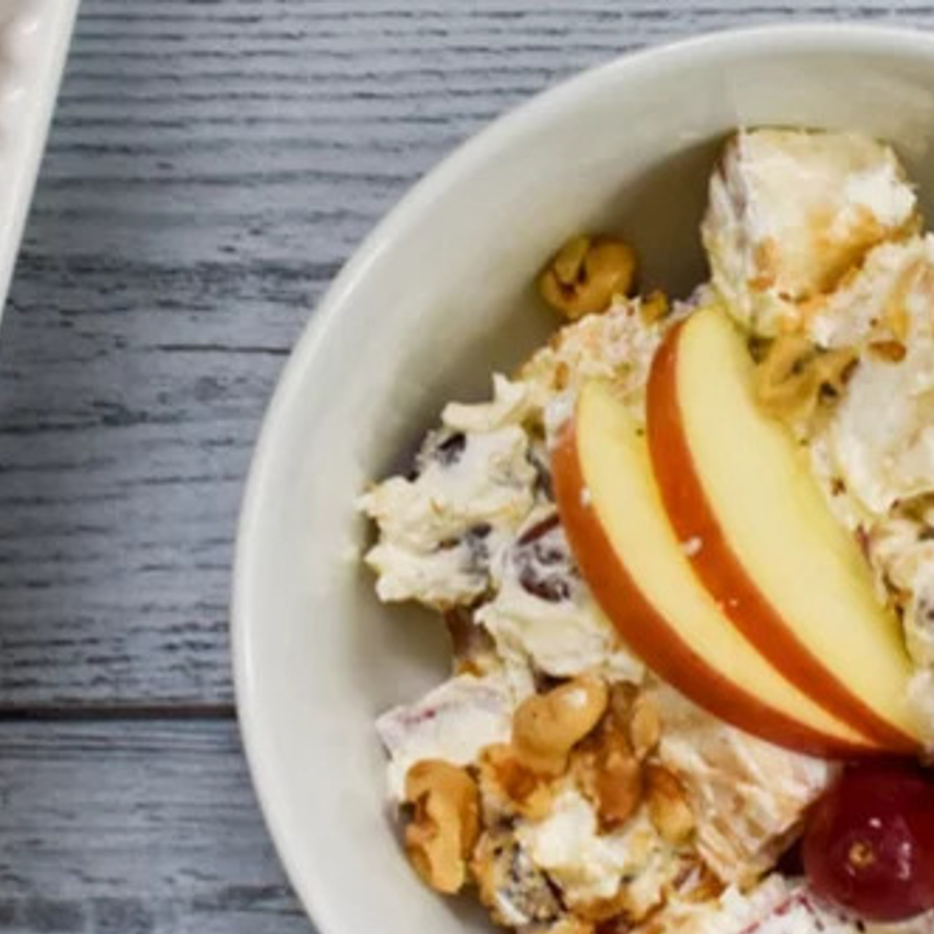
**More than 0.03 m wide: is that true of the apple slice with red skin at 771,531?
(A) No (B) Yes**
(A)

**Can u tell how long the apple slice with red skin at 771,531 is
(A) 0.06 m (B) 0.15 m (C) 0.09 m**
(A)

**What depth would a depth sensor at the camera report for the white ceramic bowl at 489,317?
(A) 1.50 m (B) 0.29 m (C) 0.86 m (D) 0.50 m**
(D)

